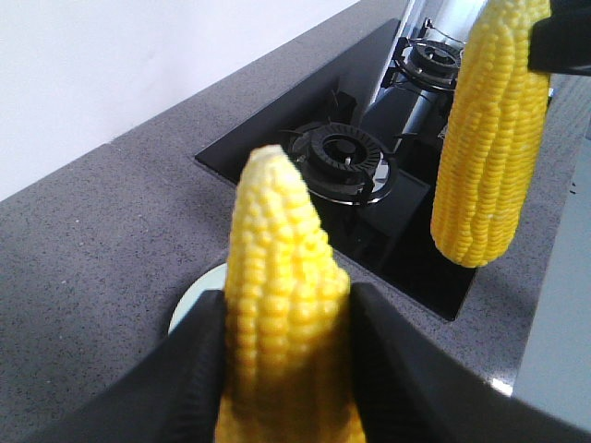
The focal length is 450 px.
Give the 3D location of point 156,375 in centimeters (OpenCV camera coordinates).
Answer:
(-2.1, 2.9, 7.6)

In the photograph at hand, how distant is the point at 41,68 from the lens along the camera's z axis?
0.471 meters

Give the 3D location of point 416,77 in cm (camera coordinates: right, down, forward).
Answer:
(25.6, -24.1, 88.2)

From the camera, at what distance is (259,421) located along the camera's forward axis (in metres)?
0.105

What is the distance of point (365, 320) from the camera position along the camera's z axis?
0.100 meters

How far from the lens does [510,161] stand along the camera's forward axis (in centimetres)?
21.1

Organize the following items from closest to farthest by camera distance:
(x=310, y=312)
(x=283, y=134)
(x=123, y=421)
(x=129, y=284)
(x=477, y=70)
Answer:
(x=123, y=421)
(x=310, y=312)
(x=477, y=70)
(x=129, y=284)
(x=283, y=134)

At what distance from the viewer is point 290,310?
102mm

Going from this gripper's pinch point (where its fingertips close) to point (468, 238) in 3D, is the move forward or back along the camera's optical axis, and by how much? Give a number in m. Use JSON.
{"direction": "forward", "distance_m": 0.123}

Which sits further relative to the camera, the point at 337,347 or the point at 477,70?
the point at 477,70

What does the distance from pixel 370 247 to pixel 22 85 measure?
16.76 inches

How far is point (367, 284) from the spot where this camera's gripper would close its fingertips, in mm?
23

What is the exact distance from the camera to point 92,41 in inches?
20.11

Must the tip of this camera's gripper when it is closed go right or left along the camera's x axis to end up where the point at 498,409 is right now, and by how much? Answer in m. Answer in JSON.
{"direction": "right", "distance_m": 0.030}

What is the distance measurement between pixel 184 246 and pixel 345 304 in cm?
43.8

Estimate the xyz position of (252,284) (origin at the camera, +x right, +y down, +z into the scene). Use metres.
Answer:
(-0.007, 0.019, 0.104)

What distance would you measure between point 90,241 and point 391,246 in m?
0.358

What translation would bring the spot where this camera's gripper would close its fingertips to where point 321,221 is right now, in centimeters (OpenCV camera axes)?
(4.8, -0.5, 46.2)

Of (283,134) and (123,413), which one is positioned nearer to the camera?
(123,413)

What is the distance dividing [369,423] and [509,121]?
0.154m

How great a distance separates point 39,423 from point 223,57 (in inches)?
22.40

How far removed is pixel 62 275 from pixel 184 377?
0.451 meters

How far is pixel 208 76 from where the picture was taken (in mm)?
735

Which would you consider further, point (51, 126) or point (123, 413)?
point (51, 126)

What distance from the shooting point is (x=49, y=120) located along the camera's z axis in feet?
1.690

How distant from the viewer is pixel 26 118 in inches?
19.19

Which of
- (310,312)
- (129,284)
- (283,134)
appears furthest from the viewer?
(283,134)
